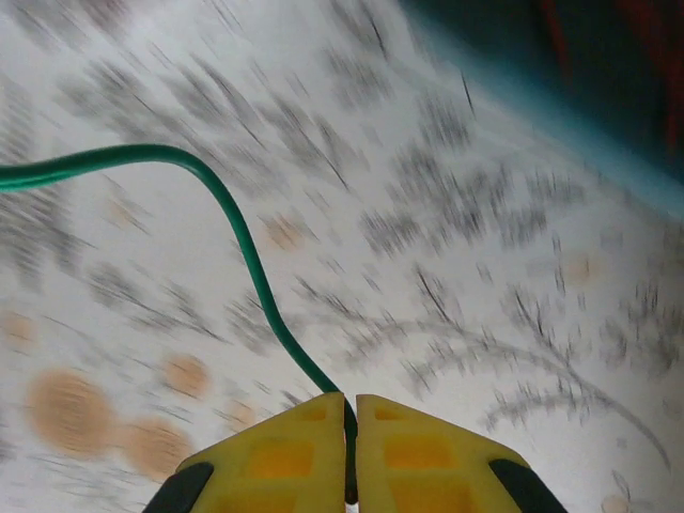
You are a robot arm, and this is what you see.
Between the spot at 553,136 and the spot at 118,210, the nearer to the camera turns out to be the spot at 553,136.
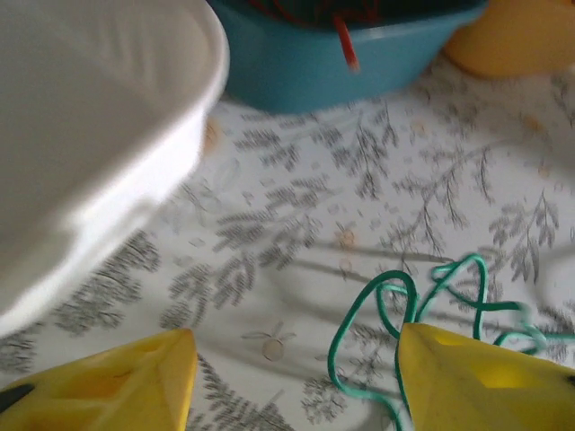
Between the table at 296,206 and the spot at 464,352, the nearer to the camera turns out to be the spot at 464,352.
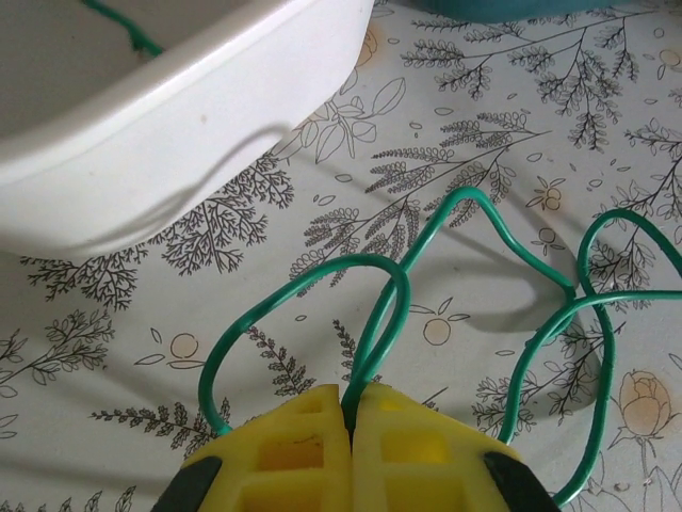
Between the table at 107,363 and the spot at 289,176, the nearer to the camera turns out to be the table at 107,363.
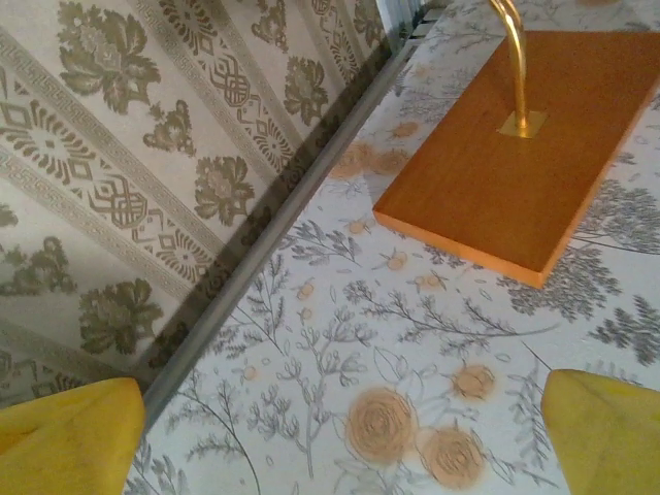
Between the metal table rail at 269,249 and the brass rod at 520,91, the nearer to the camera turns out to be the brass rod.
